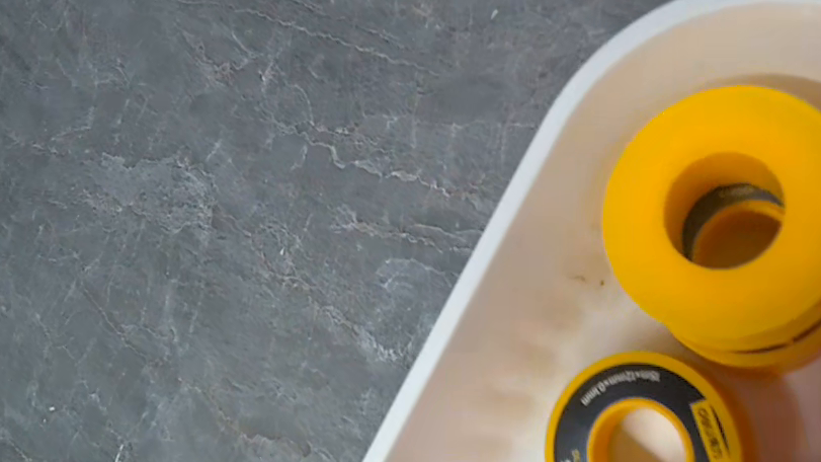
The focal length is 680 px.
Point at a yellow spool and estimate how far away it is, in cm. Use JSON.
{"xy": [731, 218], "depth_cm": 18.5}
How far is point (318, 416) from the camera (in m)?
0.267
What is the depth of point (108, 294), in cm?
34.2
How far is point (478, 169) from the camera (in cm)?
25.0
